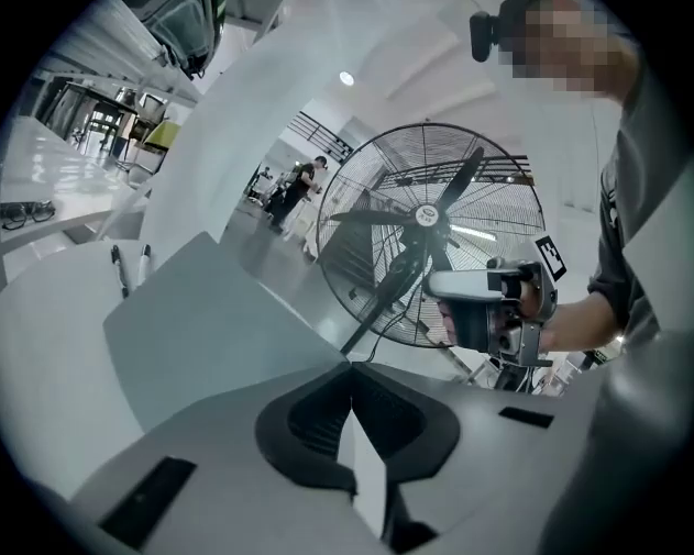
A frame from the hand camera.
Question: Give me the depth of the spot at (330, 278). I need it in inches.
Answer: approx. 24.6 inches

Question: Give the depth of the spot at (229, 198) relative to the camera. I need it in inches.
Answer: approx. 19.5 inches

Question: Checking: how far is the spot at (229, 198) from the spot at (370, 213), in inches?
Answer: approx. 20.0 inches

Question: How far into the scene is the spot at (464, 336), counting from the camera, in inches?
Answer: approx. 6.5 inches

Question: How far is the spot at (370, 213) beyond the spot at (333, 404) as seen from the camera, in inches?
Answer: approx. 18.3 inches

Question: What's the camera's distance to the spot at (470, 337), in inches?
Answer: approx. 6.4 inches

